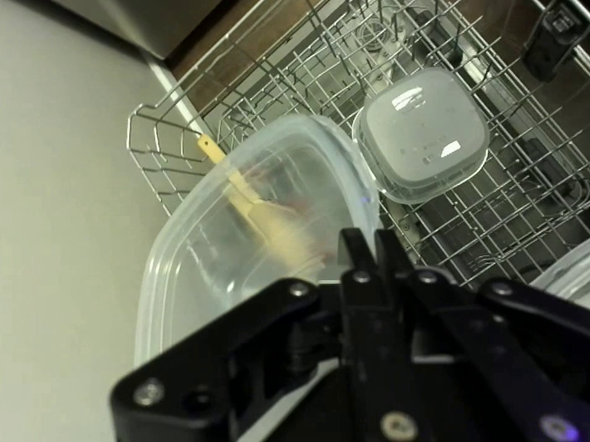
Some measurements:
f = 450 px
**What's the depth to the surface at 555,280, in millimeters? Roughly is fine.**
230 mm.

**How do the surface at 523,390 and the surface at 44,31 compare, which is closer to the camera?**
The surface at 523,390.

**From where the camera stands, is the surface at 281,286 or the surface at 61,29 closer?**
The surface at 281,286.

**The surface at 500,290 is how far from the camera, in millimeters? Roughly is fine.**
120 mm.

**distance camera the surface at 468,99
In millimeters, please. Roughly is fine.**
570 mm.

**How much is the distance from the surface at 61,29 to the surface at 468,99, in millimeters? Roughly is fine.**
900 mm.

